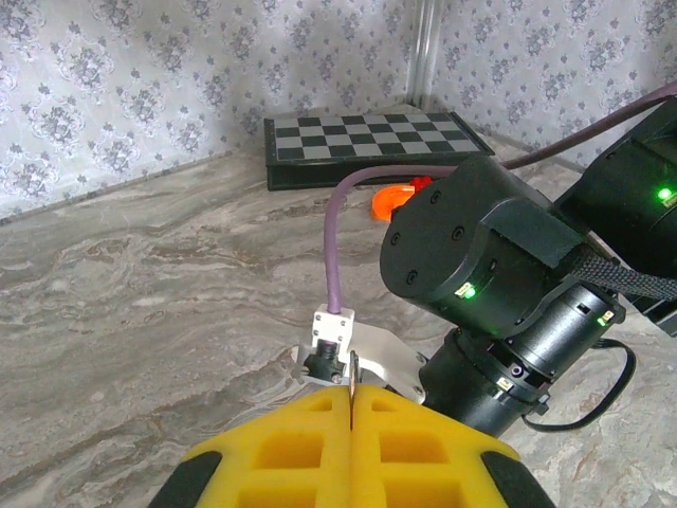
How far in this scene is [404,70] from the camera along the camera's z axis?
936mm

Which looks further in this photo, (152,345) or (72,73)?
(72,73)

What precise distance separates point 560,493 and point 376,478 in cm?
32.6

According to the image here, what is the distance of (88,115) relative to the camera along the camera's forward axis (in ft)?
1.887

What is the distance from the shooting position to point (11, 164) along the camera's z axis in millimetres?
544

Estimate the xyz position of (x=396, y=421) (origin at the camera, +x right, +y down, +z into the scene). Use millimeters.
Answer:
(9, 29, 73)

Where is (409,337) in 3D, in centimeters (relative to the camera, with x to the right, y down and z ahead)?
(6.6, 8.2, 41.5)

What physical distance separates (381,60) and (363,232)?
50.7 centimetres

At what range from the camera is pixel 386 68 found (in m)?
0.897

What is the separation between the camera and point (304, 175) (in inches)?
24.38

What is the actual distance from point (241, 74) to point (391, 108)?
378 millimetres

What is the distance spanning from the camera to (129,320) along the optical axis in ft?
1.386

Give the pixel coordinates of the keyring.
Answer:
(352,378)

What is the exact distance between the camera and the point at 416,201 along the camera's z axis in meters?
0.197

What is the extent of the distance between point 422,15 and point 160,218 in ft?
2.258

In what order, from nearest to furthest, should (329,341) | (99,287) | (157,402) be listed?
(329,341) < (157,402) < (99,287)

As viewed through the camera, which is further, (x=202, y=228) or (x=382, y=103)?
(x=382, y=103)

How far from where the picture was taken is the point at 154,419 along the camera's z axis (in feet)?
1.118
